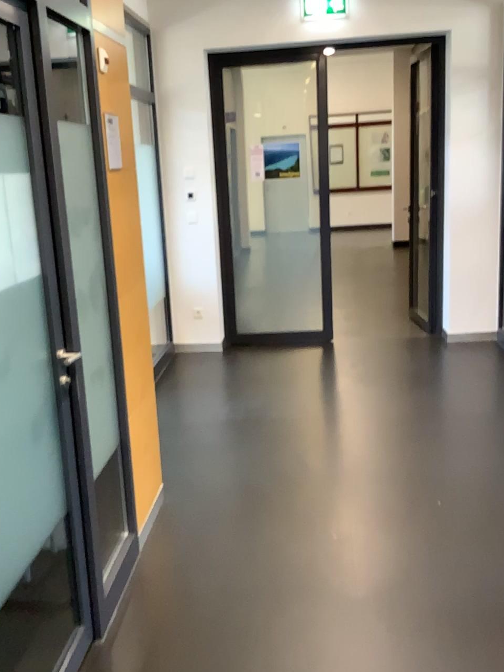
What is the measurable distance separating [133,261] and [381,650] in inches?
73.0

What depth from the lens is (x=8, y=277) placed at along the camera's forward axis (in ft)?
7.51

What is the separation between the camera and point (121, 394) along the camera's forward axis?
343 cm

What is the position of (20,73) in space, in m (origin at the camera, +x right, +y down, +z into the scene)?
(-0.68, -0.77, 2.49)

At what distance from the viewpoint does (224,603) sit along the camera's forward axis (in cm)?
306

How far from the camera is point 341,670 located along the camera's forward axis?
2.62 metres

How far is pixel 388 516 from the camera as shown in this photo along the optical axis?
147 inches

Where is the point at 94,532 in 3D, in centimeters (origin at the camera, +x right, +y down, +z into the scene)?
(-57, 71, 302)

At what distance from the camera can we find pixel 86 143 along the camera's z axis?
296cm

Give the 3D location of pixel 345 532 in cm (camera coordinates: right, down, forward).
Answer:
(40, 84, 360)

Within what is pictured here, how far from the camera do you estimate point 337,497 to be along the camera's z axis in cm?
398

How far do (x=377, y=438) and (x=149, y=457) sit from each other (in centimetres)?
159

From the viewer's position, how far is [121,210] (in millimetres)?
3478

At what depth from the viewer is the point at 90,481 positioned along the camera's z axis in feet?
9.38

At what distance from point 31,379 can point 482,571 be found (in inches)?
73.7
